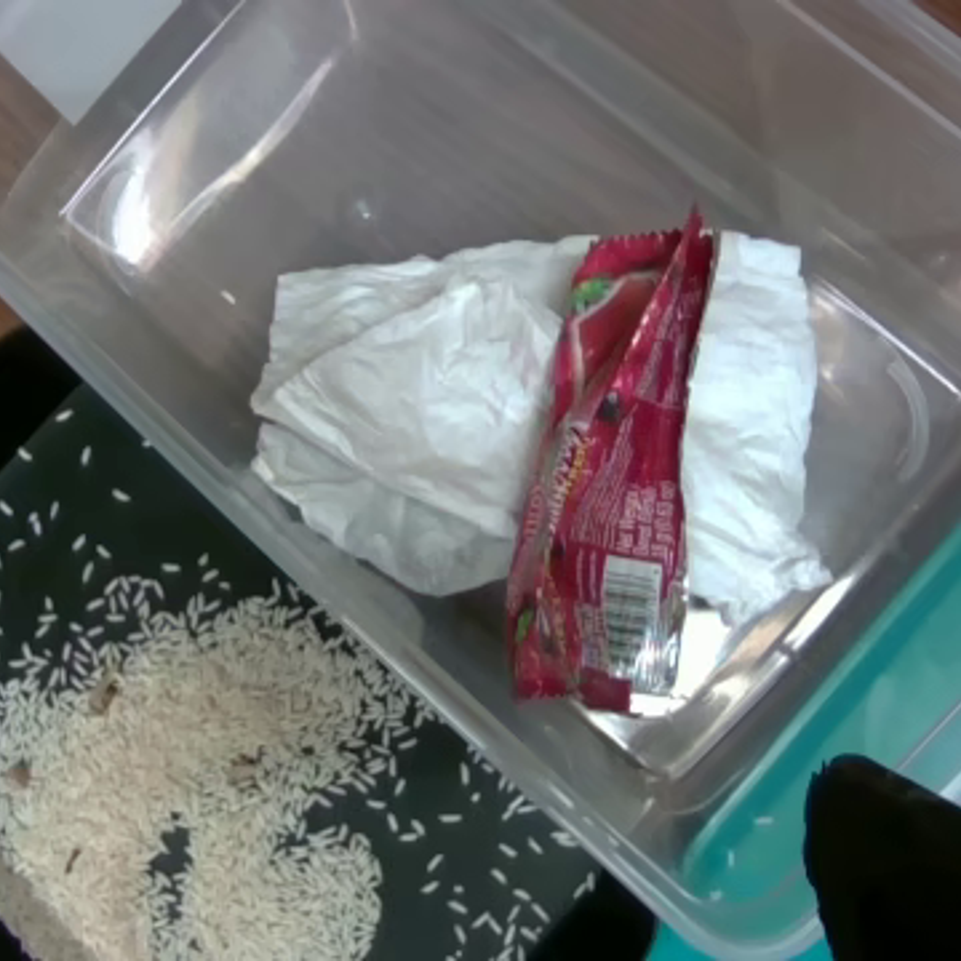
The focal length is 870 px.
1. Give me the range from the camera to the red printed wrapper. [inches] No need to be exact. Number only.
9
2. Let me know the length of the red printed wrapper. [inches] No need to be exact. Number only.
5
